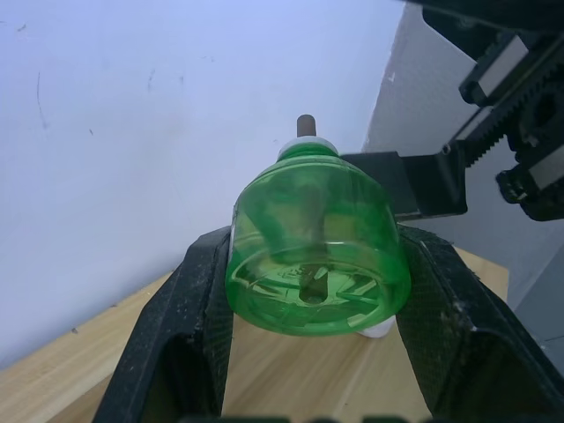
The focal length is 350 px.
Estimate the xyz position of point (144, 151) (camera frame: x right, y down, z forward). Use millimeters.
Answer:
(-104, -45, 271)

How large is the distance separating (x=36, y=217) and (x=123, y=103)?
93 mm

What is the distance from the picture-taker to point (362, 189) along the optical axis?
8.0cm

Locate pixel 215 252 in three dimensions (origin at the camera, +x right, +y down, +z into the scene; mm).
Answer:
(-14, 10, 79)

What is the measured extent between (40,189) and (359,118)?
536 millimetres

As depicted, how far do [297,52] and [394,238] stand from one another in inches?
14.01

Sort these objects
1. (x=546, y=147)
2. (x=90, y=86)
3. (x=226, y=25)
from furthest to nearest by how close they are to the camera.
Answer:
(x=226, y=25) → (x=90, y=86) → (x=546, y=147)

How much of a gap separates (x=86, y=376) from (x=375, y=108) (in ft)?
2.076

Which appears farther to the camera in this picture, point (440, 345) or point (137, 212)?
point (137, 212)

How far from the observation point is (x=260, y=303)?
7.9 cm

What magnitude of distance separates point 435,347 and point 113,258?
0.913ft

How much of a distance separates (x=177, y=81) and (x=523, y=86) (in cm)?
23.2

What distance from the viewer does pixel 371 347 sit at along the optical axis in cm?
29.2

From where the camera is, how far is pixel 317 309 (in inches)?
3.21

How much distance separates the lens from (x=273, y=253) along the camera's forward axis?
68 mm

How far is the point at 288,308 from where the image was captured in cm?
8.1

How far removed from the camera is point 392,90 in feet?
2.170

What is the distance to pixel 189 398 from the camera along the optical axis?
66 millimetres

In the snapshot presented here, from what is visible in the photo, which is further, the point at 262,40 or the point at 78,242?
the point at 262,40

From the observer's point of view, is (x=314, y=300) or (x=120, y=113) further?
(x=120, y=113)

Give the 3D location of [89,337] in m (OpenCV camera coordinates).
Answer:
(-0.144, 0.098, 0.264)

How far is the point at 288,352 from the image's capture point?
27.6cm

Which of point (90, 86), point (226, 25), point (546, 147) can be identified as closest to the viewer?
point (546, 147)
